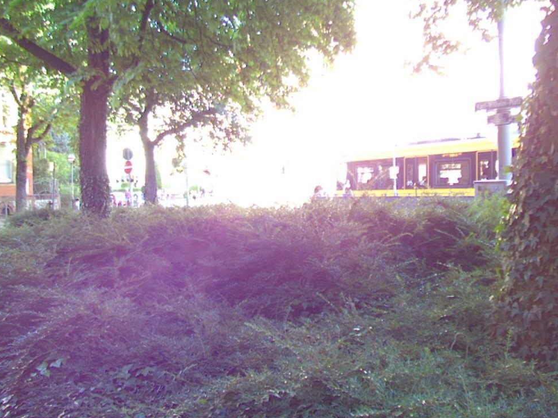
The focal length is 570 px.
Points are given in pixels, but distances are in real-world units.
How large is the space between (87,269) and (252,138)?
1912cm

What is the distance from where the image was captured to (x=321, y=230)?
18.6 feet

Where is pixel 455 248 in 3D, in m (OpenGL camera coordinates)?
(1.91, -0.41, -6.35)

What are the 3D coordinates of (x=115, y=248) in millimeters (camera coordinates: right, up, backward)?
(-1503, -347, -5156)

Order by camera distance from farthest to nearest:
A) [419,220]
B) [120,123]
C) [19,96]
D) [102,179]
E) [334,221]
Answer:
[19,96] > [120,123] > [102,179] > [419,220] > [334,221]

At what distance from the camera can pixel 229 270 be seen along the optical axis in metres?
5.65

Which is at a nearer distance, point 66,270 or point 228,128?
point 66,270

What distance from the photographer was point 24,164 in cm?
3063

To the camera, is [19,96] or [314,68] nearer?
[314,68]

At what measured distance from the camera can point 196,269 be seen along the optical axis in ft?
20.3

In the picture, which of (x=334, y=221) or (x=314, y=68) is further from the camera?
(x=314, y=68)

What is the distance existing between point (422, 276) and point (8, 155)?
3372cm

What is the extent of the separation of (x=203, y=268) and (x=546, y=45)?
378cm

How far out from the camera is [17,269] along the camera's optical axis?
4.86 meters

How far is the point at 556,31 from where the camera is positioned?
340 centimetres

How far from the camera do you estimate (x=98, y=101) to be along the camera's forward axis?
1328 centimetres

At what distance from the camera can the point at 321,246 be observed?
17.1 ft

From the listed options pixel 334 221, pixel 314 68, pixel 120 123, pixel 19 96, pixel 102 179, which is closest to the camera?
pixel 334 221

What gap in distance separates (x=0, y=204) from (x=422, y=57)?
3092 cm

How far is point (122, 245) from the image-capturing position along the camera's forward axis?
516 centimetres

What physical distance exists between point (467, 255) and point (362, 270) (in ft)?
5.66

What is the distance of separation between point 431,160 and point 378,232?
2182 centimetres

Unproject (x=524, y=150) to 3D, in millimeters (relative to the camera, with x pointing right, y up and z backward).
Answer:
(1498, 353, -3595)
